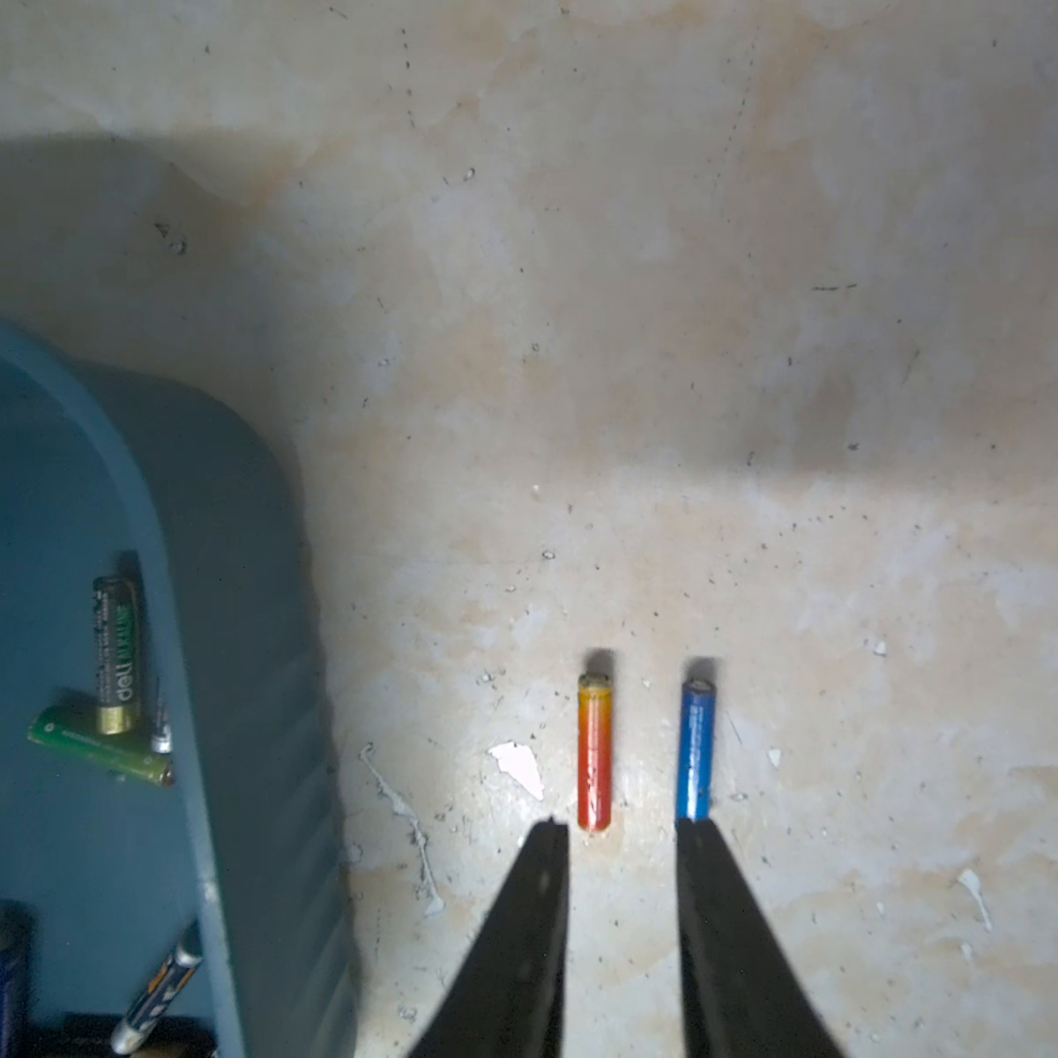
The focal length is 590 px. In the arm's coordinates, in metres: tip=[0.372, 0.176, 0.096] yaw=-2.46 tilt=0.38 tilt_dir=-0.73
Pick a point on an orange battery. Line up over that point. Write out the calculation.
Orange battery: pixel (592, 685)
Going straight down, the gripper lands at: (613, 683)
Gap right in the picture ≈ -0.005 m
Gap up in the picture ≈ 0.000 m
Picture right, in the arm's axes = (cos(yaw), sin(yaw)) = (cos(-2.46), sin(-2.46)) = (-0.777, -0.630)
Picture up, in the arm's axes = (-sin(yaw), cos(yaw)) = (0.630, -0.777)
Move = gap right * picture right + gap up * picture up = -0.005 * (-0.777, -0.630) + 0.000 * (0.630, -0.777) = (0.004, 0.003) m
New position = tip + move = (0.372, 0.176) + (0.004, 0.003) = (0.376, 0.179) m
Distance to move = sqrt(0.004^2 + 0.003^2) = 0.005 m
Already lined up (within 0.02 m)? 0.005 < 0.02, so yes
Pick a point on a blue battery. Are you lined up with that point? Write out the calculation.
Blue battery: pixel (698, 692)
Going straight down, the gripper lands at: (613, 683)
Gap right in the picture ≈ 0.025 m
Gap up in the picture ≈ -0.001 m
Picture right, in the arm's axes = (cos(yaw), sin(yaw)) = (cos(-2.46), sin(-2.46)) = (-0.777, -0.630)
Picture up, in the arm's axes = (-sin(yaw), cos(yaw)) = (0.630, -0.777)
Move = gap right * picture right + gap up * picture up = 0.025 * (-0.777, -0.630) + (-0.001) * (0.630, -0.777) = (-0.020, -0.015) m
New position = tip + move = (0.372, 0.176) + (-0.020, -0.015) = (0.352, 0.161) m
Distance to move = sqrt((-0.020)^2 + (-0.015)^2) = 0.025 m
Lined up (within 0.02 m)? 0.025 >= 0.02, so no
